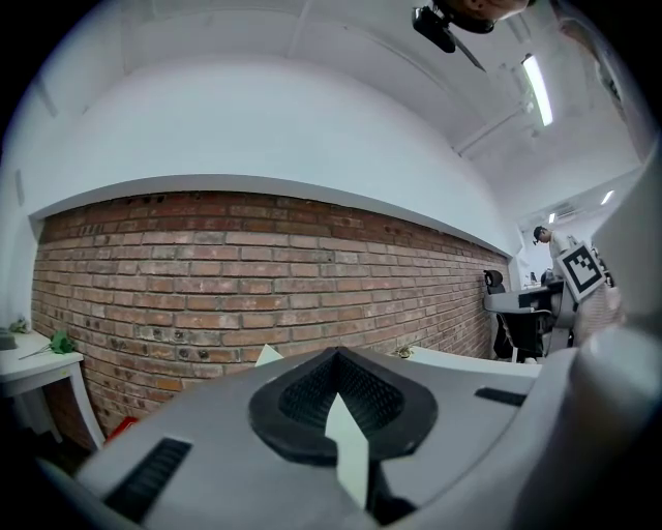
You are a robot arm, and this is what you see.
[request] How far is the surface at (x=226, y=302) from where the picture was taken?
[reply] The z-distance from the camera to the surface at (x=226, y=302) is 0.46 meters.
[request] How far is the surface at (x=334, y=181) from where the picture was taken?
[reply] The z-distance from the camera to the surface at (x=334, y=181) is 0.56 meters.
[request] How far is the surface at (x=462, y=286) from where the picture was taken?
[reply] The z-distance from the camera to the surface at (x=462, y=286) is 1.03 meters.
